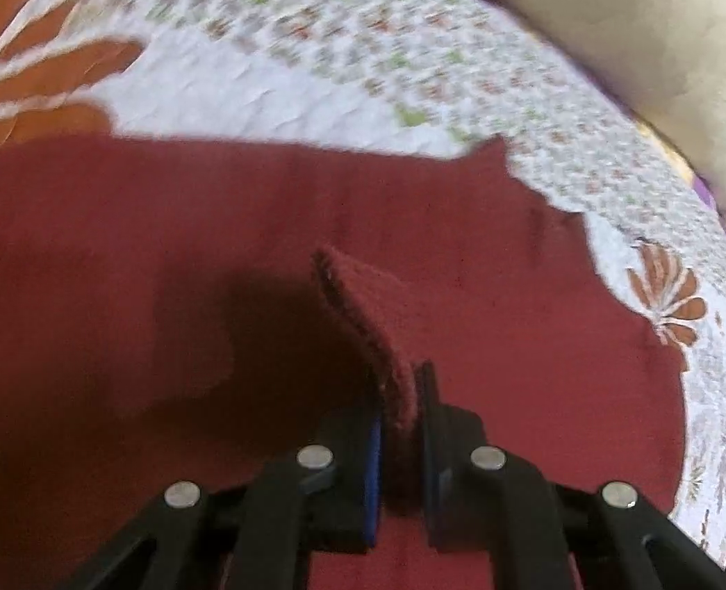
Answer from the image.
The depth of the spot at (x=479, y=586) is 19.6 cm.
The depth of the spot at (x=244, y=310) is 16.1 cm.
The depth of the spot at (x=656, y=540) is 4.9 cm.
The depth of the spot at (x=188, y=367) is 14.7 cm.
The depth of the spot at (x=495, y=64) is 29.9 cm.
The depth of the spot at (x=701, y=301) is 40.4 cm.
